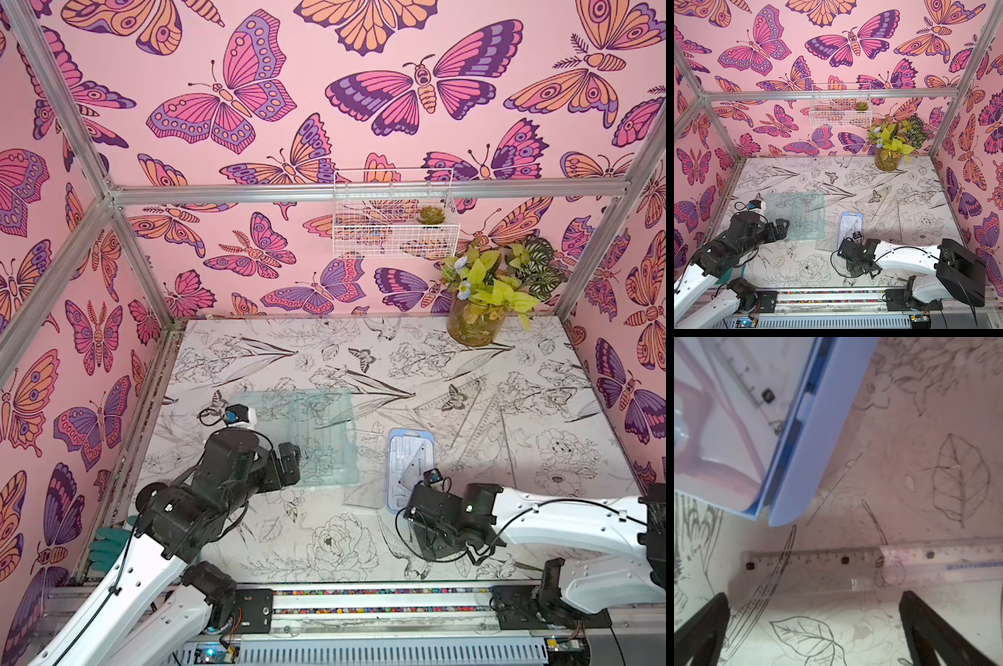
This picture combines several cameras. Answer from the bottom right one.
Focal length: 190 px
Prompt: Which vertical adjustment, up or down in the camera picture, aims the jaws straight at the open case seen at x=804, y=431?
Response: up

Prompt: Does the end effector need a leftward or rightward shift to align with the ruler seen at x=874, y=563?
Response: right

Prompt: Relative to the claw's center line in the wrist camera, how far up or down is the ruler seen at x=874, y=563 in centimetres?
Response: 0.9 cm up

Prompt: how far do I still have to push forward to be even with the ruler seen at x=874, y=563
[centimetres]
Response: 1.7 cm

